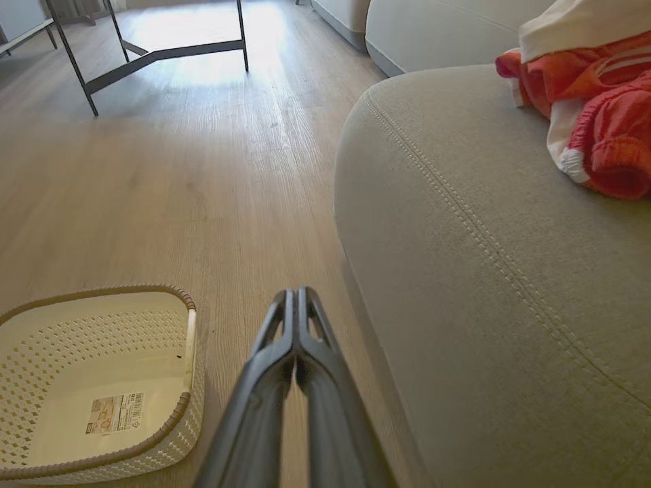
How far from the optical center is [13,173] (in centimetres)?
94.2

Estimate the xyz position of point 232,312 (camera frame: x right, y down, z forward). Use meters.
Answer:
(-0.169, 0.126, 0.605)

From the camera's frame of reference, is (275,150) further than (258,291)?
Yes

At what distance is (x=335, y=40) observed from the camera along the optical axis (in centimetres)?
181.9

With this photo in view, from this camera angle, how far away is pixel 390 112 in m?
0.396

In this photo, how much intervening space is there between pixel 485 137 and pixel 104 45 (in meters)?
2.458

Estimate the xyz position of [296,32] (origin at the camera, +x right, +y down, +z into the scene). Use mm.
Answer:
(-175, -1261, 1975)

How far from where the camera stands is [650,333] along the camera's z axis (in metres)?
0.180

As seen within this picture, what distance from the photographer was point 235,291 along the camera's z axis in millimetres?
639

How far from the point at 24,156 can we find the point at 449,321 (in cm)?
138.1

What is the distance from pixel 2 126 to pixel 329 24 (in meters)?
1.814

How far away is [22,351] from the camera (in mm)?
424

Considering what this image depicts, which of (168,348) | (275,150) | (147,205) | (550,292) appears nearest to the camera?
(550,292)

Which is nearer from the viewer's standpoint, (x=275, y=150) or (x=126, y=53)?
(x=275, y=150)

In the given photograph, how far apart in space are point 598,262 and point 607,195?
0.062 m

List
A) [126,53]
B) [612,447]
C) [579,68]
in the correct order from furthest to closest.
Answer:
[126,53] > [579,68] > [612,447]

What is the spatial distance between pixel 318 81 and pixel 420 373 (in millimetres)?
1347

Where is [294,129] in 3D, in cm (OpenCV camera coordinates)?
(-10.2, -38.0, 110.5)

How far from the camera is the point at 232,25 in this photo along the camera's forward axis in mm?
2108

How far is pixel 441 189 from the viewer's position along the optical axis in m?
0.293

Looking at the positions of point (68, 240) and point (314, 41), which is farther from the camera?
point (314, 41)

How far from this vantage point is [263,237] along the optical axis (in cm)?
74.6

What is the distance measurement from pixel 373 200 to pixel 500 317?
7.97 inches
